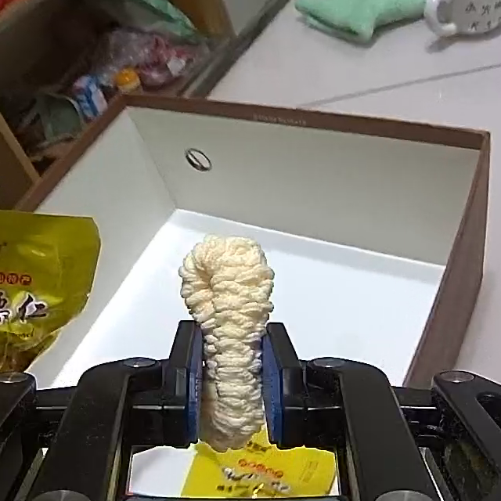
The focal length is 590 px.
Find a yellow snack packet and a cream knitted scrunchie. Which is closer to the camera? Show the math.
Yellow snack packet: at (22, 271), depth: about 21.1 cm
Cream knitted scrunchie: at (226, 278), depth: about 13.7 cm
Compare the depths: 13.7 < 21.1
Closer to the camera: cream knitted scrunchie
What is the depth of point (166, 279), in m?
0.420
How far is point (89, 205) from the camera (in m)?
0.387
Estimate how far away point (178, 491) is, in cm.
30.0
